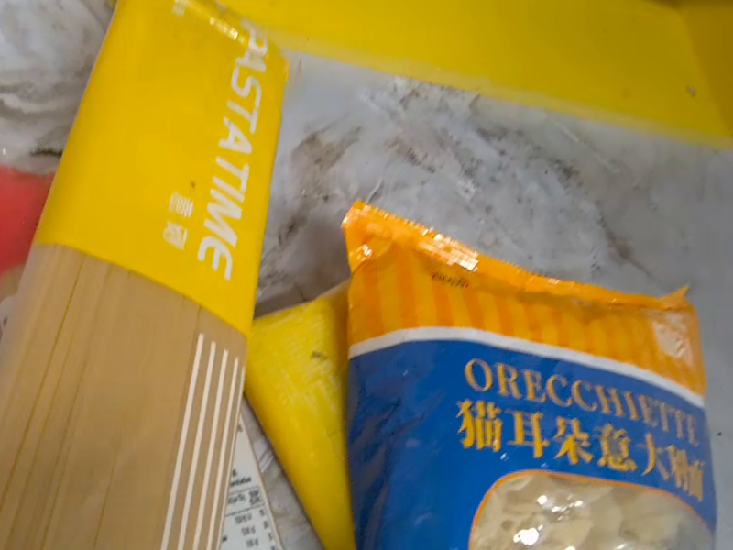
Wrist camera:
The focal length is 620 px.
From the lens, the point at column 165, row 398 is about 7.2 inches away.
Taking the point at column 384, row 344 as the reference, the point at column 522, row 249 is farther away by 6.7 inches.
The distance from the camera to the point at column 247, row 15 comes out to 13.7 inches.
The distance from the camera to the point at column 652, row 534 comes out to 10.2 inches.
The point at column 383, row 167 lies at roughly 15.0 inches from the camera.
